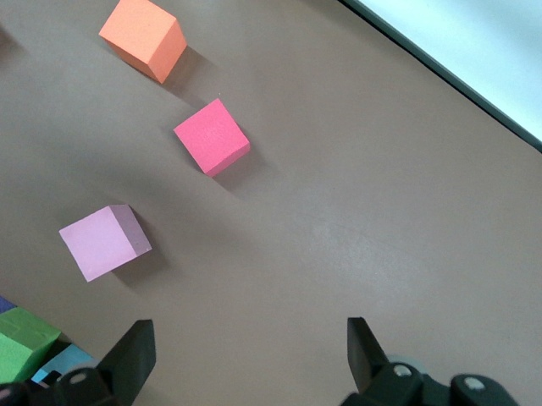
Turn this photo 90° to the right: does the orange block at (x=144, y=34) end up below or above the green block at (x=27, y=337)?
below
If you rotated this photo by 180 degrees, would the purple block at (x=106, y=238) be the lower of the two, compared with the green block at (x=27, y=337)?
yes
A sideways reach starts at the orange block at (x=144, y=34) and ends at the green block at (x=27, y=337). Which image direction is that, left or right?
left
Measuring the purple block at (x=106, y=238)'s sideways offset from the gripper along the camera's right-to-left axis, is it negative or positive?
positive
